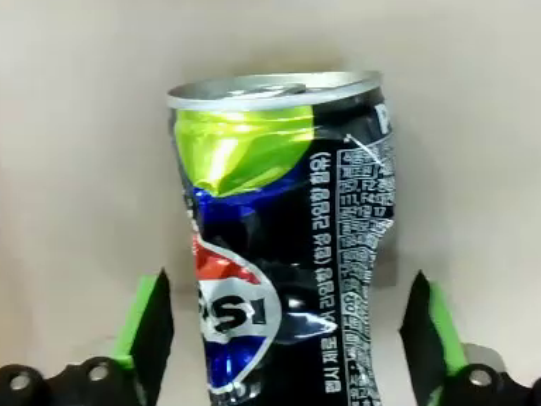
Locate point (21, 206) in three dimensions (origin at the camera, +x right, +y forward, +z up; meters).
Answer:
(-0.077, 0.145, -0.001)

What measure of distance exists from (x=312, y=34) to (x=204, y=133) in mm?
56

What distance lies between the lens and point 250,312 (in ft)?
0.36

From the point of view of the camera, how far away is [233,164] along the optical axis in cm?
10.3

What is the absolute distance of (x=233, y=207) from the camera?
10.6 cm

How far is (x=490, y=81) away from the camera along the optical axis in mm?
149

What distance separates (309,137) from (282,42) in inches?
1.99

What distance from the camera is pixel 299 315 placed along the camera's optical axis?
0.361 ft

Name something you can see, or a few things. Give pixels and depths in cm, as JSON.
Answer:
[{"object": "dark can", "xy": [285, 254], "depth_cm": 10.7}]

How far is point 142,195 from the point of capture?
148mm

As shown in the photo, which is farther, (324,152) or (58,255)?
(58,255)

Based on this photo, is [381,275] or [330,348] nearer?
[330,348]

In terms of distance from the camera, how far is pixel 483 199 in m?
0.16

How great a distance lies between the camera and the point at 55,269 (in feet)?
0.50

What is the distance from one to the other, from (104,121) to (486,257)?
132 mm

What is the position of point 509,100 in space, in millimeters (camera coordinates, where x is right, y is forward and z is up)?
(78, 151, 33)

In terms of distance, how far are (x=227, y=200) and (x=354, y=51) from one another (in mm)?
67
